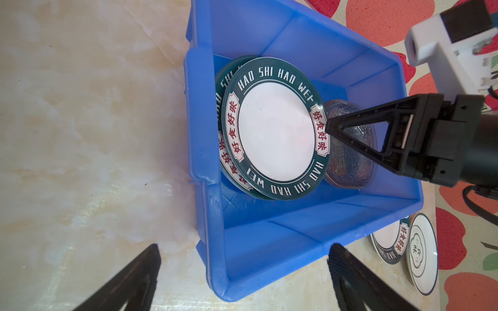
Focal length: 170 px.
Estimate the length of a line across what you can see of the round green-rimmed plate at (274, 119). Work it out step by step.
Actual size ≈ 17.4 cm
Edges: (262, 57), (288, 199)
Size in pixels = √((288 − 262)² + (199 − 57)²) = 144 px
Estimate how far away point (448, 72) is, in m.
0.151
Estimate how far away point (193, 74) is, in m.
0.122
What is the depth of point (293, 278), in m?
0.261
